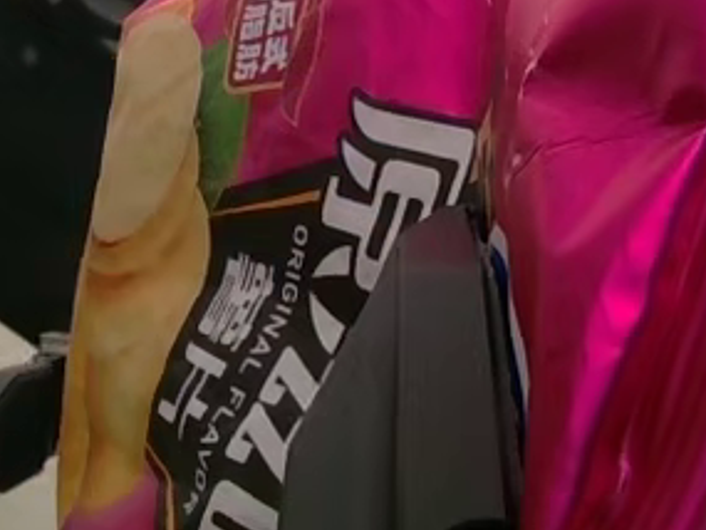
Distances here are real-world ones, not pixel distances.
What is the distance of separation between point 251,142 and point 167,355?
32 millimetres

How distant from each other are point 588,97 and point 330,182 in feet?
0.181

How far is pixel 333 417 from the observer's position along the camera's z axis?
75mm

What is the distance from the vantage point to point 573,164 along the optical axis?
0.069m

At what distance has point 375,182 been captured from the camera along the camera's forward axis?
0.115 metres

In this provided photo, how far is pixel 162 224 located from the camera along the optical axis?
0.147 m

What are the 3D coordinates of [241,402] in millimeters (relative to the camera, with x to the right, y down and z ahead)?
(-14, 17, 127)

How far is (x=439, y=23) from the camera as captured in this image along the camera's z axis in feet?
0.370

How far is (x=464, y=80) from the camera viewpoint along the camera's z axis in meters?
0.110

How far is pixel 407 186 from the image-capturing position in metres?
0.112

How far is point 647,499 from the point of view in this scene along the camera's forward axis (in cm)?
6.5

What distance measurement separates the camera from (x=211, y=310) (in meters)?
0.135

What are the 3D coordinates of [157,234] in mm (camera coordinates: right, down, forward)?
(-29, -5, 147)

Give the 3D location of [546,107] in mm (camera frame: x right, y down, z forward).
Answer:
(15, -12, 72)

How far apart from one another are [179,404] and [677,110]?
8.9 cm
